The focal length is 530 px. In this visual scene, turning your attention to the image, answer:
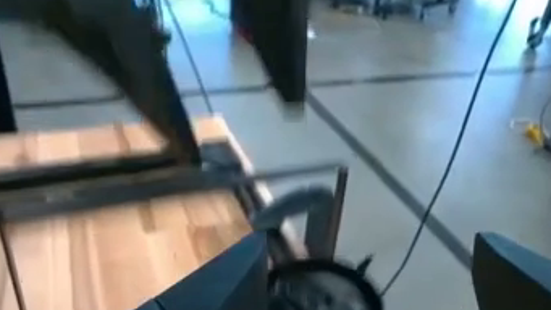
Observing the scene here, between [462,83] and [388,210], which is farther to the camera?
[462,83]

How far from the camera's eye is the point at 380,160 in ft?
7.903

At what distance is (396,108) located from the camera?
2.909m

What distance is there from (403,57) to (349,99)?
921 millimetres

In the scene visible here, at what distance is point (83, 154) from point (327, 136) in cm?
197.8

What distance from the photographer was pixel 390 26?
4291 millimetres

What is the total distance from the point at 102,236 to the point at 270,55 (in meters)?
0.365

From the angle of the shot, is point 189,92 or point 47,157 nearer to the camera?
point 47,157

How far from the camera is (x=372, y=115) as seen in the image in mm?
2822

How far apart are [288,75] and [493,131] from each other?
277.2cm

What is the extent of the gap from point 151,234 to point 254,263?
48.0cm

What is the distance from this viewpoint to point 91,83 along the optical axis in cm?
287.9

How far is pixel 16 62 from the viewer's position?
3.075 metres

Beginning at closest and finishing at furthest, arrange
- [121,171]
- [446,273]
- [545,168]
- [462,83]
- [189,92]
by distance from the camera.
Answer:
[121,171], [446,273], [545,168], [189,92], [462,83]

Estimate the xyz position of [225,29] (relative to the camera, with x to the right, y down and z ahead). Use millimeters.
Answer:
(-351, -900, 3826)

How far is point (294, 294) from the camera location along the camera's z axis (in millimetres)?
214

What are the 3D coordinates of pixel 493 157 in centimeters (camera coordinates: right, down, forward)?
(108.3, 1.2, 249.8)

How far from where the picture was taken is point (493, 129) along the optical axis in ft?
9.081

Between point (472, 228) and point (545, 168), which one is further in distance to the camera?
point (545, 168)

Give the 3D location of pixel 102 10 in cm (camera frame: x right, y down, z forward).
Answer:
(-5.5, -4.6, 17.4)

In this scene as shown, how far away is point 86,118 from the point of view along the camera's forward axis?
2.535 meters

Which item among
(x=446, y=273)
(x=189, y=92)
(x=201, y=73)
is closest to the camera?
(x=446, y=273)

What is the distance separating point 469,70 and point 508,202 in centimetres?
161.3
